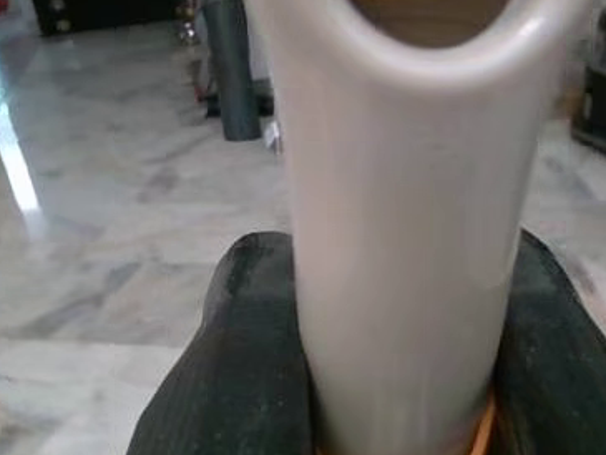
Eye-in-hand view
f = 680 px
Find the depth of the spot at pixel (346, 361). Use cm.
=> It's about 6.4 centimetres away.
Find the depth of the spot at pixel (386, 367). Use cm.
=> It's about 6.3 centimetres away.
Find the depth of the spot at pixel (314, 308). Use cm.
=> It's about 6.3 centimetres away.
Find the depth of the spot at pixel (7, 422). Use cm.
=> It's about 120.2 centimetres away.
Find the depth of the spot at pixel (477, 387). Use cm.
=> It's about 6.8 centimetres away.
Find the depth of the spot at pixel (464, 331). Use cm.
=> It's about 6.2 centimetres away.
